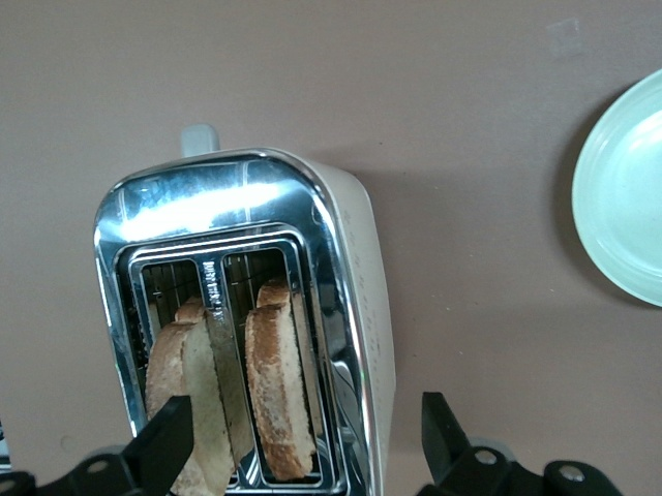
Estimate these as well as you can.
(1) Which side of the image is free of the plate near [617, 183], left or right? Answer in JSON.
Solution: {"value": "left"}
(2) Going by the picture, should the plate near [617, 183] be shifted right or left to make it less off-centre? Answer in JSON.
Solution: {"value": "left"}
